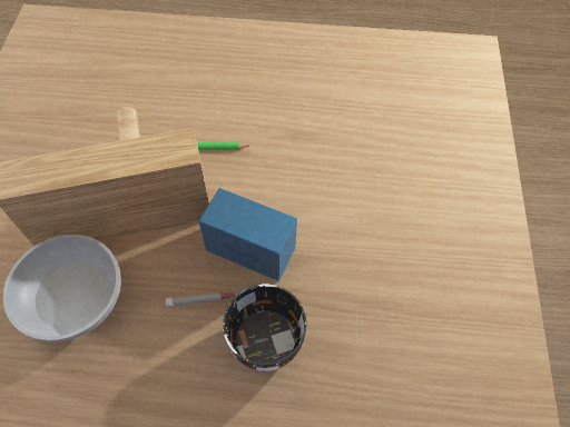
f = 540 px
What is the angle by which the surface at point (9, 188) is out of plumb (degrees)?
90 deg

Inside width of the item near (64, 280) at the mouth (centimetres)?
12.1 centimetres

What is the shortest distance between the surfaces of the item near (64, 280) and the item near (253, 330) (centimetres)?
12.9 centimetres

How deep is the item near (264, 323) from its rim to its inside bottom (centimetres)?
5.4 centimetres

